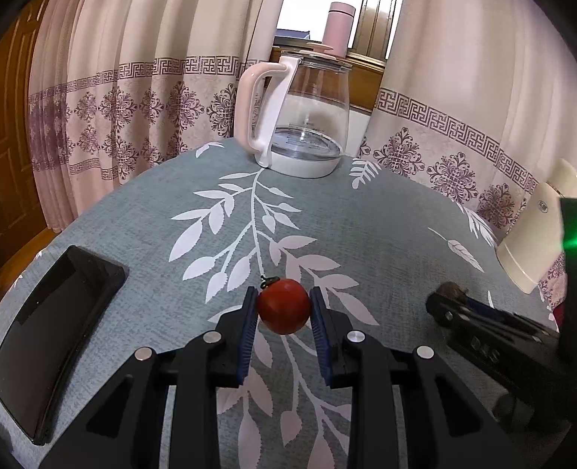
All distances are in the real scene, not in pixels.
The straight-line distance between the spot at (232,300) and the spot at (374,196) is 26.6 cm.
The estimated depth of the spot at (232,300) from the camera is 15.9 cm.
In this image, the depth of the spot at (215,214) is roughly 22.4 cm.
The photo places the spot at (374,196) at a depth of 33.3 cm.
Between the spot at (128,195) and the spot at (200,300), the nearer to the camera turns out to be the spot at (200,300).
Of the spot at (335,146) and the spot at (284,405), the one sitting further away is the spot at (335,146).
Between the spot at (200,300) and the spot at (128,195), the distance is 16.2 cm.
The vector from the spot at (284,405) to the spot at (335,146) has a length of 35.7 cm.
